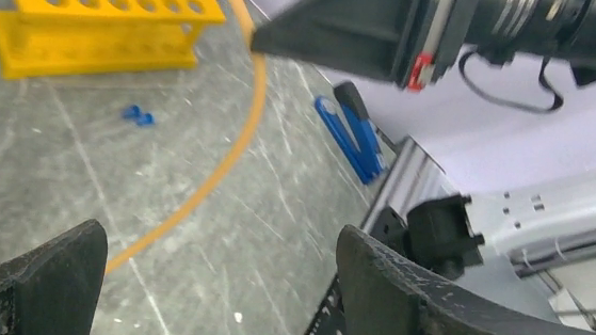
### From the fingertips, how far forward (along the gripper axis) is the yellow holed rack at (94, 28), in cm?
about 34.3cm

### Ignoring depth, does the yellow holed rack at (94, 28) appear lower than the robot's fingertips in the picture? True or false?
false

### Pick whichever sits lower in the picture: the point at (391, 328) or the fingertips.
the point at (391, 328)

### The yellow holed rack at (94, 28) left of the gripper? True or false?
true

